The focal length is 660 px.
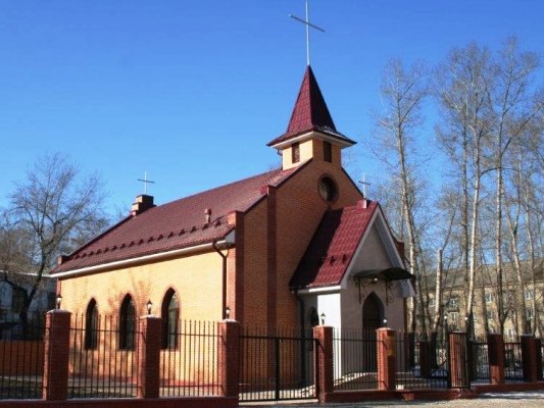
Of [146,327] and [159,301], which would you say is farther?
[159,301]

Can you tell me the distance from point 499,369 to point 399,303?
3.71 metres

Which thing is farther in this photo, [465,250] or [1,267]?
[1,267]

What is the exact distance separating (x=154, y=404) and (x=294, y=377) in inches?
295

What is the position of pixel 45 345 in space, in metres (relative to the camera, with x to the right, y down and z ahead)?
(-4.40, 2.74, 12.82)

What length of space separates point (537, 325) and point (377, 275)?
2139 centimetres

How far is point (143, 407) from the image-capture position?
528 inches

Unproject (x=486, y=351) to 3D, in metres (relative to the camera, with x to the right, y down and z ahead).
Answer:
(6.87, 4.73, 21.35)

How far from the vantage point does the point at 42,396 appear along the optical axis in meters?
13.2

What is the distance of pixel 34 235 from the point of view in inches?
1489

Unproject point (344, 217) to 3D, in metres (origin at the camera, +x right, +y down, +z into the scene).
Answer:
(2.43, 0.46, 22.28)

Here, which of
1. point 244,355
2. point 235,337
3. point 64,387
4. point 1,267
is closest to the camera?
point 64,387

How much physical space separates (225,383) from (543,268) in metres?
29.6

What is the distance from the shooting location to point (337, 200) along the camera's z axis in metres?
24.0

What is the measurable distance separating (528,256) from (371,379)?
3140 cm

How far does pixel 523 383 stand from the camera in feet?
70.6

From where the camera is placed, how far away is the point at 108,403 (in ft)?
42.1

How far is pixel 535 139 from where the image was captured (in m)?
31.6

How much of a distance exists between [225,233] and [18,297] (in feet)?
130

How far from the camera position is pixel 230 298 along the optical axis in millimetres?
19628

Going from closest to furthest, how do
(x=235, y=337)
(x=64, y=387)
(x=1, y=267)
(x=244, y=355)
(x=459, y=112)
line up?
(x=64, y=387), (x=235, y=337), (x=244, y=355), (x=459, y=112), (x=1, y=267)

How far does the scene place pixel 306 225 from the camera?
2247cm

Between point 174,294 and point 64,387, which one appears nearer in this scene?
point 64,387
